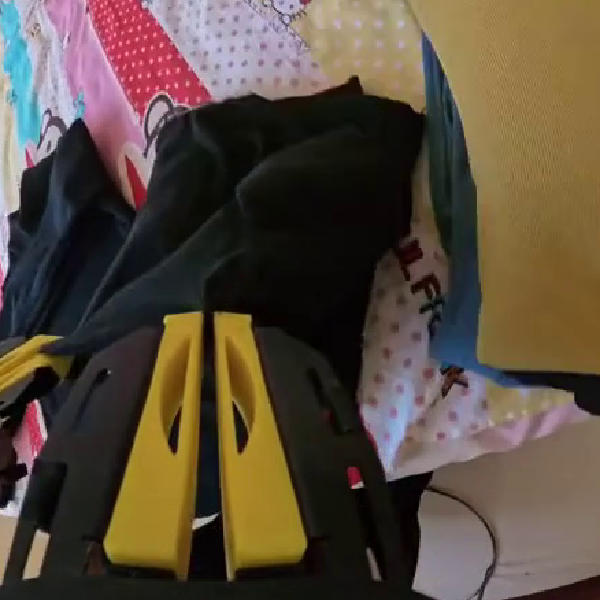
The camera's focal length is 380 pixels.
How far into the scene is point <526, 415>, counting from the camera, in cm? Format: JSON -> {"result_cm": 29.5}
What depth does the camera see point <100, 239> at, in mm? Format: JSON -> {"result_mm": 540}
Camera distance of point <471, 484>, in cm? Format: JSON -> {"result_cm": 97.0}
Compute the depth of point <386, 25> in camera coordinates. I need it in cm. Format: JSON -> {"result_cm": 33.3}
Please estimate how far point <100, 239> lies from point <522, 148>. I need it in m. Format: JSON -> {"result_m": 0.557}
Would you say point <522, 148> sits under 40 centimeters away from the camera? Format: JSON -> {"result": true}
